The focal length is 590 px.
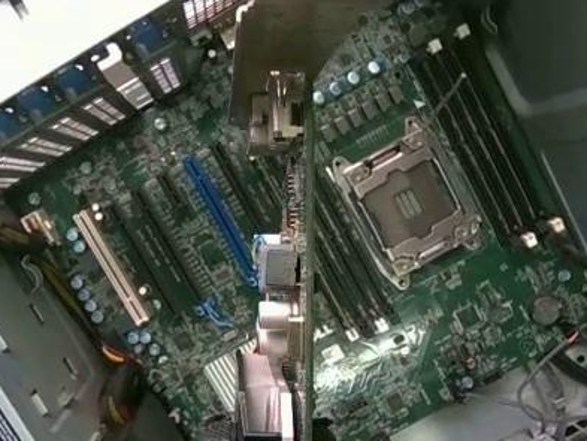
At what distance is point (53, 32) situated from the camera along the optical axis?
244 mm

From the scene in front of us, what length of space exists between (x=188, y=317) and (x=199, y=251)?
0.153 feet

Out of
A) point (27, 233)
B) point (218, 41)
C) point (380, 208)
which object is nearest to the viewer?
point (27, 233)

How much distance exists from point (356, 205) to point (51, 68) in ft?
0.742

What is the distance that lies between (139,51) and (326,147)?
6.24 inches

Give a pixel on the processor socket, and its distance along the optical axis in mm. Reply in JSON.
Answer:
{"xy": [402, 202], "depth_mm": 413}

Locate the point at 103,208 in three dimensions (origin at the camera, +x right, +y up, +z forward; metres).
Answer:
(-0.129, 0.008, 0.391)

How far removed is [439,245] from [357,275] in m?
0.060

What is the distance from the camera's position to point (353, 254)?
0.411 m

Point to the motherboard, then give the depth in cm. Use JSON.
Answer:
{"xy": [414, 335], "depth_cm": 42.0}

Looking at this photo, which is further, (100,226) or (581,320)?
(581,320)

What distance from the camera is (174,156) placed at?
0.397 metres

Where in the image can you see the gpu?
(281, 352)

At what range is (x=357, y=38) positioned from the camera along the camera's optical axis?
16.03 inches

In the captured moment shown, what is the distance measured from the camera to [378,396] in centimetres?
41.9

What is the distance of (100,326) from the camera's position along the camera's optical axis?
392 millimetres

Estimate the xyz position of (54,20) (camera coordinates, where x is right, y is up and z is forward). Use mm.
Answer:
(-100, 84, 244)

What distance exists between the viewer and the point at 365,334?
41.4 cm

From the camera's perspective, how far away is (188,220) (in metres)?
0.400

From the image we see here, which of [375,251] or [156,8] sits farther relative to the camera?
[375,251]
